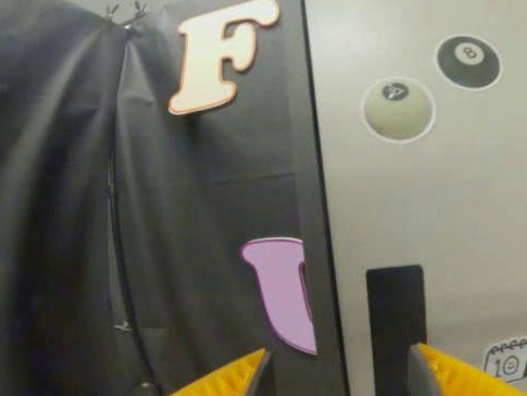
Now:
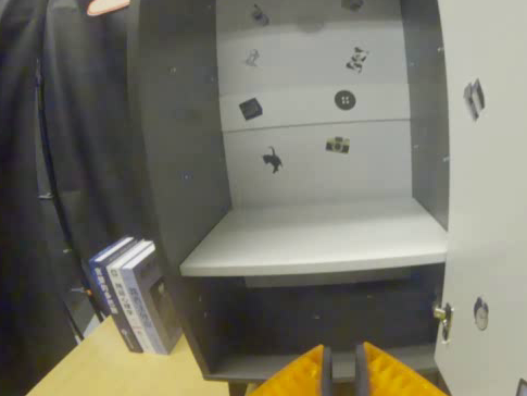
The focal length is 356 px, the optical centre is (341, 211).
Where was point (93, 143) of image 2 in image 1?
[184, 276]
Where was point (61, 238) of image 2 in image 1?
[142, 374]
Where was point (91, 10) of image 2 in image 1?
[174, 107]
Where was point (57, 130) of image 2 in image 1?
[134, 252]
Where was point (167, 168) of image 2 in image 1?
hidden
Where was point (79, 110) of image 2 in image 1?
[164, 233]
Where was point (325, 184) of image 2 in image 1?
hidden
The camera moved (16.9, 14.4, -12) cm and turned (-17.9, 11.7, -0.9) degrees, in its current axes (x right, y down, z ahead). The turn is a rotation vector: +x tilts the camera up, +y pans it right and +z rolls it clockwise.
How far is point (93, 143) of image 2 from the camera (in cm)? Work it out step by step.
Match in image 1: (184, 276)
Lens distortion: too large to triangulate
Depth ≈ 74.2 cm
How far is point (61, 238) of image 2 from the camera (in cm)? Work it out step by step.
Match in image 1: (142, 374)
Lens distortion: too large to triangulate
Depth ≈ 80.5 cm
